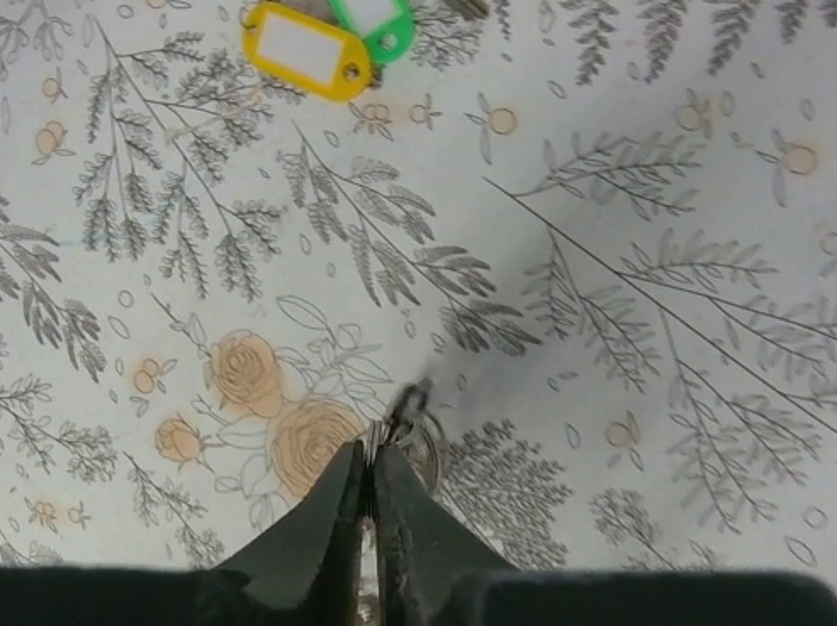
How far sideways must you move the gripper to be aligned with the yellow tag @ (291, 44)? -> Probably 2.8 cm left.
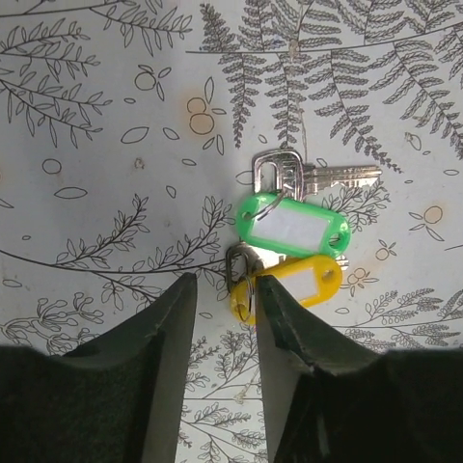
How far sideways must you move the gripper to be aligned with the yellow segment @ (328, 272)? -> Probably 4.3 cm right.
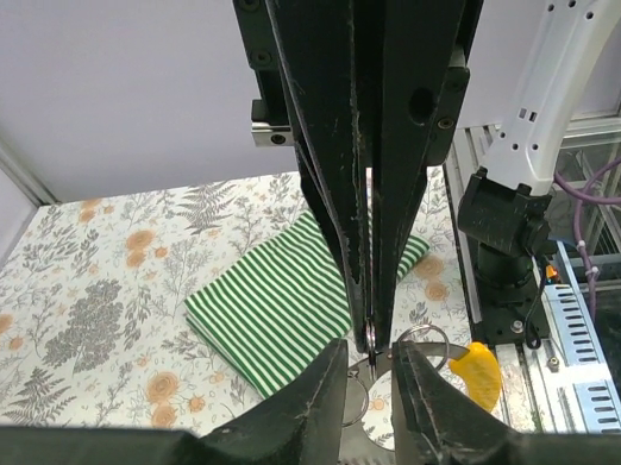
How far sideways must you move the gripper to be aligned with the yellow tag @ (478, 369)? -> Probably 4.7 cm right.
